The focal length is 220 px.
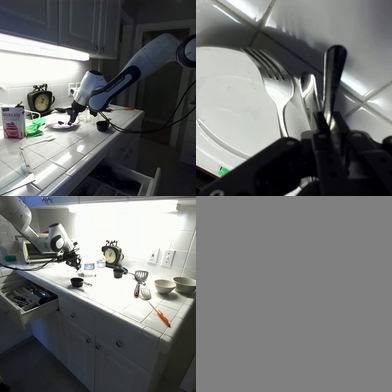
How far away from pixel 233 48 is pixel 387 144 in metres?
0.124

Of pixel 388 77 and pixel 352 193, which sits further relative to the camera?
pixel 388 77

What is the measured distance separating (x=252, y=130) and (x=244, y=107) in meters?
0.038

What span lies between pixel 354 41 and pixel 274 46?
2.50 inches

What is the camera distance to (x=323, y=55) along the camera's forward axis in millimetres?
180

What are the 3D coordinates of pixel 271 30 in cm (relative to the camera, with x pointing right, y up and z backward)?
(-1.8, 5.4, -17.7)

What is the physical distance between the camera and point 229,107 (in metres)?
0.246

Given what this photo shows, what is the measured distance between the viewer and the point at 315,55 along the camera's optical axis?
182 mm

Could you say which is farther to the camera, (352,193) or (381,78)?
(381,78)

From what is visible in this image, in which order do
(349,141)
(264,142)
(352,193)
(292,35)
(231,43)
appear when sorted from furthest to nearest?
1. (264,142)
2. (231,43)
3. (292,35)
4. (349,141)
5. (352,193)

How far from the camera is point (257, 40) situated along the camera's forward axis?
186mm

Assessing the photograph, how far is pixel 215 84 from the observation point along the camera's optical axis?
0.724 ft

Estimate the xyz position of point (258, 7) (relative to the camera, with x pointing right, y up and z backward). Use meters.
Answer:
(-0.027, 0.068, -0.167)

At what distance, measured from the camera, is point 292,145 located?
4.60 inches

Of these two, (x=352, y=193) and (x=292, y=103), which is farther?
(x=292, y=103)

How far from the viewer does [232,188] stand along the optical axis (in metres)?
0.087

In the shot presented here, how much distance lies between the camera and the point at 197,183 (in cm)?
40.5

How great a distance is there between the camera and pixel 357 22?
0.156 metres

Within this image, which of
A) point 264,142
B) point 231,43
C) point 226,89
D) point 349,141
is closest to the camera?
point 349,141

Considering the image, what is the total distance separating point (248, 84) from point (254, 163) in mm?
119

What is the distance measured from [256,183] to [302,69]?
0.121 metres

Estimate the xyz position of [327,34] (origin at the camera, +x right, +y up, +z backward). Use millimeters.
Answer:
(25, 47, -167)

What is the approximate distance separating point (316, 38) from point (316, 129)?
71 mm
